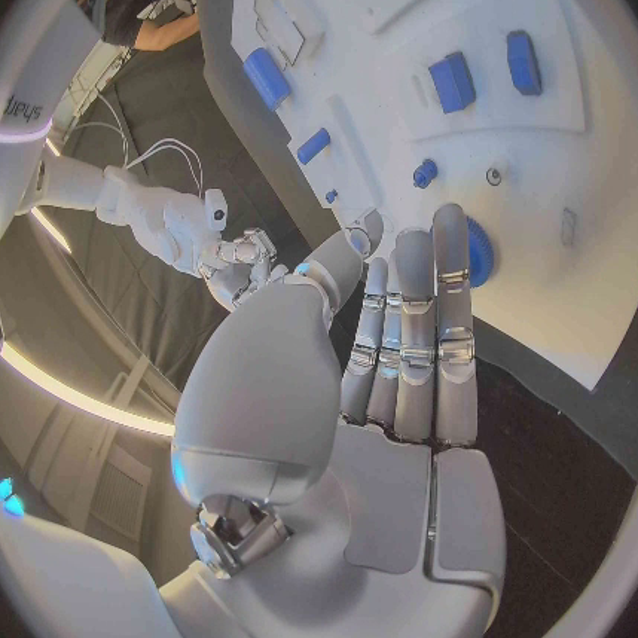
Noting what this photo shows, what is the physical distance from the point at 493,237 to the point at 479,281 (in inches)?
1.31

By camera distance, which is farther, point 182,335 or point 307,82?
point 182,335

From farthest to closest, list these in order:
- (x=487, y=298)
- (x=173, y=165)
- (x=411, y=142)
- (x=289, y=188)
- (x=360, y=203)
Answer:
(x=173, y=165), (x=289, y=188), (x=360, y=203), (x=487, y=298), (x=411, y=142)

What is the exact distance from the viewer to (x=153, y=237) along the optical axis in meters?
0.278

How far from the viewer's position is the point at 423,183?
0.121m

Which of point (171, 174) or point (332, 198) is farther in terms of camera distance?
point (171, 174)

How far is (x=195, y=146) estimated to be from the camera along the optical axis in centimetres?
85.9

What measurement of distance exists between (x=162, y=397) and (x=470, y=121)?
10.135 feet

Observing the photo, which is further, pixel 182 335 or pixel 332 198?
pixel 182 335

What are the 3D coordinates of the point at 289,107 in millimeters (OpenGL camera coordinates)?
(-42, 228, -214)

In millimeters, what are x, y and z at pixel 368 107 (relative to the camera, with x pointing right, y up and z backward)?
(40, 141, -129)

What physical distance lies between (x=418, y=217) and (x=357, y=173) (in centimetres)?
7.5

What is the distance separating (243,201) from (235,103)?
0.694 metres

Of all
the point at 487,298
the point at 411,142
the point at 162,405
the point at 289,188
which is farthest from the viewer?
the point at 162,405

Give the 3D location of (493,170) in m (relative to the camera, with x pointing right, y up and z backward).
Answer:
(0.106, 0.072, -0.082)

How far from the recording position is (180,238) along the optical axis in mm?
295

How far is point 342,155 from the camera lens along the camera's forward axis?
0.622ft

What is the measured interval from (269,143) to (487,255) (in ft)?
1.480

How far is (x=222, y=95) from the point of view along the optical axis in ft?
1.250

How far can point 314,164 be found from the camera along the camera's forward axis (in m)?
0.251

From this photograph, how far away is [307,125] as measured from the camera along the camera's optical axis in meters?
0.210

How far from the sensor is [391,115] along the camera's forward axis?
0.385 ft

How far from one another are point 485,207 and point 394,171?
8.7 cm
